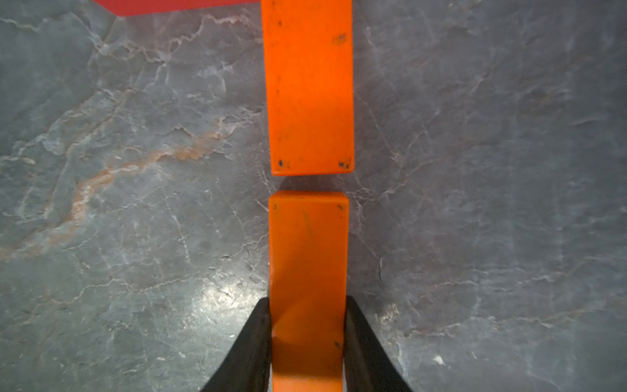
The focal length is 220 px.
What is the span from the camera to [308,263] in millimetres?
77

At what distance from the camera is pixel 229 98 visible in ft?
0.30

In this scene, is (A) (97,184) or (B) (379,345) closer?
(B) (379,345)

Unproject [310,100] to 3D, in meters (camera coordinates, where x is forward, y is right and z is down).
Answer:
(0.074, 0.001, -0.028)

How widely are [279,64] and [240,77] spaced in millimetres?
26

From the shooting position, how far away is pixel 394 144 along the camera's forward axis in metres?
0.09

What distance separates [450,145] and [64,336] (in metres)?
0.21

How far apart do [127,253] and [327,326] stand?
0.332 feet

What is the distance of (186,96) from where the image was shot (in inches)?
3.72

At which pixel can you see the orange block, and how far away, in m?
(309, 258), 0.077 m

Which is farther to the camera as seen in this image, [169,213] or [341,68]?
[169,213]

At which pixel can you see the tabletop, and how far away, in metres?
[136,220], 0.105 metres

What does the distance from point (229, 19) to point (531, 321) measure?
17.6 centimetres

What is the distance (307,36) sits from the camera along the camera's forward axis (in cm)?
7.1

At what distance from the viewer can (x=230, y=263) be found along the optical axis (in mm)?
104

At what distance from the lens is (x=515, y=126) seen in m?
0.09

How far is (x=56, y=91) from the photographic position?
99 mm

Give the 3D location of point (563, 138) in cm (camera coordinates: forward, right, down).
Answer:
(8.5, 9.9, -1.8)
